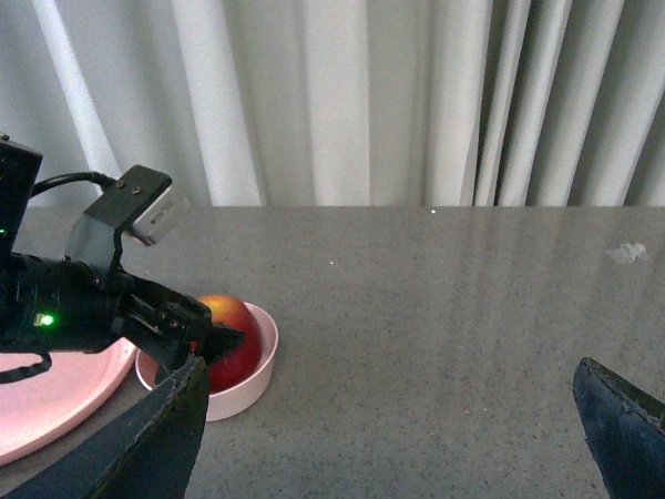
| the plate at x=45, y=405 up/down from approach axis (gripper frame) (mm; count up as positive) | -219 |
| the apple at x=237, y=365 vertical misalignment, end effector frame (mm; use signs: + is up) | -185 |
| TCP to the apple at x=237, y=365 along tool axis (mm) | 206 |
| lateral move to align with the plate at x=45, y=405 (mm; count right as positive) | -275 |
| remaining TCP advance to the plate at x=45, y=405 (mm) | 192 |
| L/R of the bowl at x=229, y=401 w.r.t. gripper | left |
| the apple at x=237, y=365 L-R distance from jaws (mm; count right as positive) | -108 |
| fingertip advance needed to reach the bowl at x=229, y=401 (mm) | 180 |
